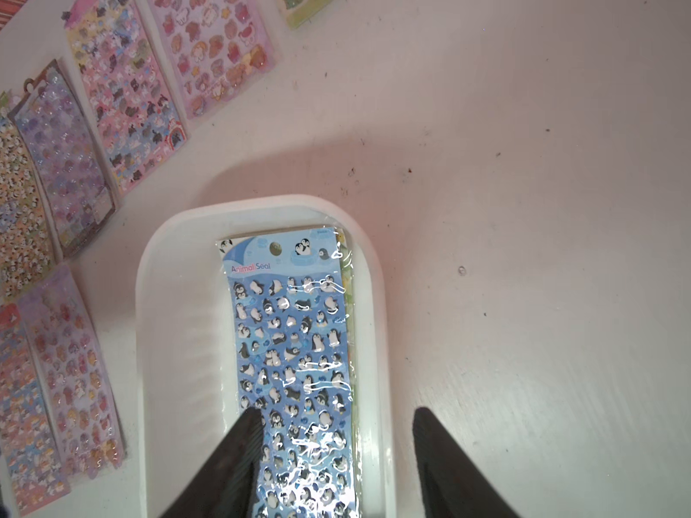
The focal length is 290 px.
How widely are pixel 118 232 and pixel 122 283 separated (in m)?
0.049

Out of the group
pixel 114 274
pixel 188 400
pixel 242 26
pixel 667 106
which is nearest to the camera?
pixel 667 106

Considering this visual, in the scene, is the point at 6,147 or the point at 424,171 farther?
the point at 6,147

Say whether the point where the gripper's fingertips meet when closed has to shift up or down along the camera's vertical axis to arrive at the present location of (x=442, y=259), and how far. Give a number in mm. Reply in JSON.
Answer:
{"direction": "up", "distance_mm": 50}

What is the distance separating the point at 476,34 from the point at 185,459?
1.189 feet

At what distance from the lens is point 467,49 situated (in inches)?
8.03

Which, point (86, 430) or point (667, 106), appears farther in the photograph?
point (86, 430)

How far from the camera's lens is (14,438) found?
32.0 centimetres

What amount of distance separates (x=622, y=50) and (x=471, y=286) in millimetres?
158

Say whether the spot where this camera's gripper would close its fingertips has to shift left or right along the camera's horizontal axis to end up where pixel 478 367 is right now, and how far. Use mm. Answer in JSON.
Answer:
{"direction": "right", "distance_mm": 90}

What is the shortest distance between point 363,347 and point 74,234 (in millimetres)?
328

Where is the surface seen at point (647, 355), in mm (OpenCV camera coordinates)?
(172, 51, 171)

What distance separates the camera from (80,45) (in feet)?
1.026

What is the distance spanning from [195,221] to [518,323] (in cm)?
22.7

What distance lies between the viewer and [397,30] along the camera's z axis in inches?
8.56

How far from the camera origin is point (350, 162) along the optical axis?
0.224 metres

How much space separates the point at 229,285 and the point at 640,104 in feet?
0.977

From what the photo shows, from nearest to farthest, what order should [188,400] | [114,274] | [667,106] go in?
[667,106] → [188,400] → [114,274]

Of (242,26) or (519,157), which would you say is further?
(242,26)

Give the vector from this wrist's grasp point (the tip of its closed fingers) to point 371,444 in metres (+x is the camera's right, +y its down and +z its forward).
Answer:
(0.021, 0.075, 0.115)

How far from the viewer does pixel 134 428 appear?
0.273 m

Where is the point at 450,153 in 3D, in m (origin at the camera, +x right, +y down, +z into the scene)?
(0.073, -0.069, 0.204)

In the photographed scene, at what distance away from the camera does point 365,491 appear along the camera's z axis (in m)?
0.211

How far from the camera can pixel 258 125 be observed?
24.7 centimetres

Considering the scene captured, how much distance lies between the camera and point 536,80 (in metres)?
0.192

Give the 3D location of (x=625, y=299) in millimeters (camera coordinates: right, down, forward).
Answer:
(163, 22, 175)

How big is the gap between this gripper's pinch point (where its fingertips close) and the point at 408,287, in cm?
12.6
